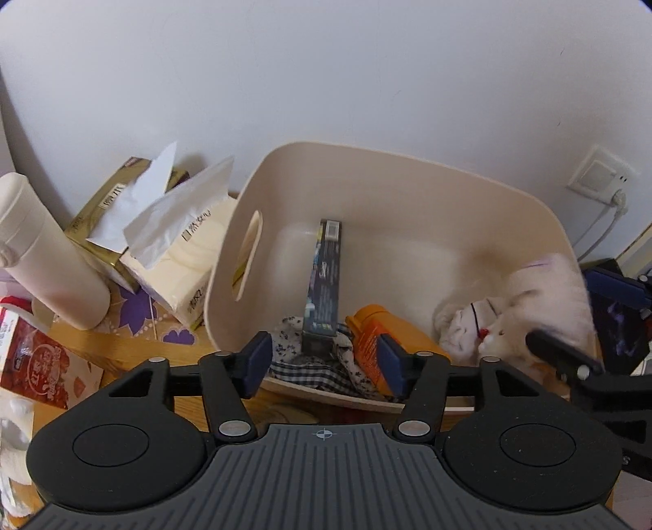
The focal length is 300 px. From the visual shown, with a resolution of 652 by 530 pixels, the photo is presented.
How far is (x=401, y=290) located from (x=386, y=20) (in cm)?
26.6

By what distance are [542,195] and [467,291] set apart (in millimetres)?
196

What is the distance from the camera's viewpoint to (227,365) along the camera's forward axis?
0.323 feet

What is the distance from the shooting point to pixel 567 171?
0.294 m

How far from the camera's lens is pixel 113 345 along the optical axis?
0.236 meters

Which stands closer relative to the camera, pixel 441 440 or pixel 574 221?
pixel 441 440

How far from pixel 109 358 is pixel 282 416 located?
18.0cm

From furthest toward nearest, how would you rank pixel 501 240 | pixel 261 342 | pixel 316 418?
pixel 501 240, pixel 316 418, pixel 261 342

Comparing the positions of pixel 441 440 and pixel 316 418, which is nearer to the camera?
pixel 441 440

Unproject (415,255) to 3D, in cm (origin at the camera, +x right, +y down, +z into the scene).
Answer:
(9.3, -1.8, 31.9)

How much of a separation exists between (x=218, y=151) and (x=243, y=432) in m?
0.284

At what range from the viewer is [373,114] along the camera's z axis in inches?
11.27

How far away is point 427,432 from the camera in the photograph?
0.060 meters

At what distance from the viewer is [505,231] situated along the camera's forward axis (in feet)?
0.910

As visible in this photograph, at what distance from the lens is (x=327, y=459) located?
0.053m

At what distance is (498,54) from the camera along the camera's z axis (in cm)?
20.0

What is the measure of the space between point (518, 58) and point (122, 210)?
413mm

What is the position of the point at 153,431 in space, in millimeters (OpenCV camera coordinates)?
(-41, 37, 54)

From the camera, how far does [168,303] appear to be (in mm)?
218

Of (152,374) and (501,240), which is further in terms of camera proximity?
(501,240)

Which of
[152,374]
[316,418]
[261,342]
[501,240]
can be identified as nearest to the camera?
[152,374]

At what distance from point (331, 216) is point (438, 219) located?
0.106m

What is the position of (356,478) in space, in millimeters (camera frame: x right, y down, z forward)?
(5, 39, 48)
